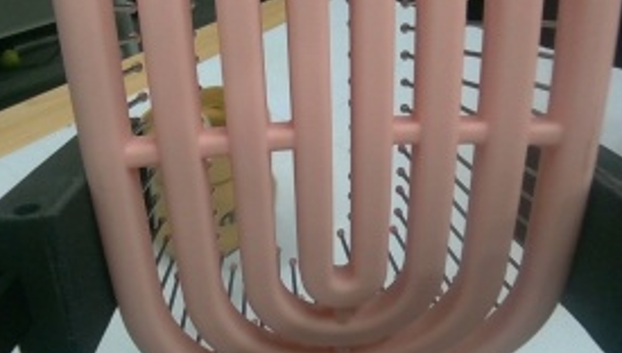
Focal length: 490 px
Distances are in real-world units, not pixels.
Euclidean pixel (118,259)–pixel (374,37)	5 cm.
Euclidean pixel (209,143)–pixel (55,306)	3 cm.
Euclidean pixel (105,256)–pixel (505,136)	7 cm.
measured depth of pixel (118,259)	8 cm.
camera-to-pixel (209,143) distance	7 cm.
